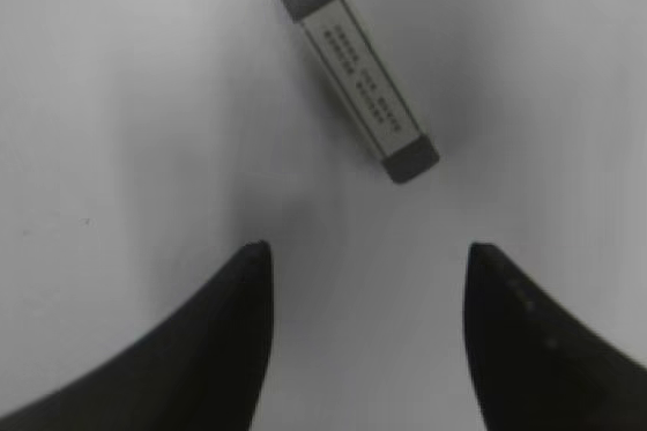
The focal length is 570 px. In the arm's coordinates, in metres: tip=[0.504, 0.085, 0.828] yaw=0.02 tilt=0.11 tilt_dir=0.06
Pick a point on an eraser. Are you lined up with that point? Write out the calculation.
Eraser: at (315, 0)
Going straight down, the gripper lands at: (345, 179)
Offset right in the image: about -0.008 m
Offset up in the image: about 0.053 m
Image right, in the arm's axes = (cos(yaw), sin(yaw)) = (cos(0.02), sin(0.02)) = (1.000, 0.020)
Image up, in the arm's axes = (-sin(yaw), cos(yaw)) = (-0.020, 1.000)
Move = offset right * image right + offset up * image up = -0.008 * (1.000, 0.020) + 0.053 * (-0.020, 1.000) = (-0.009, 0.053) m
Goal = tip + move = (0.504, 0.085) + (-0.009, 0.053) = (0.495, 0.138) m
Length of the move = sqrt((-0.009)^2 + 0.053^2) = 0.054 m
Lined up (within 0.02 m)? 0.054 >= 0.02, so no
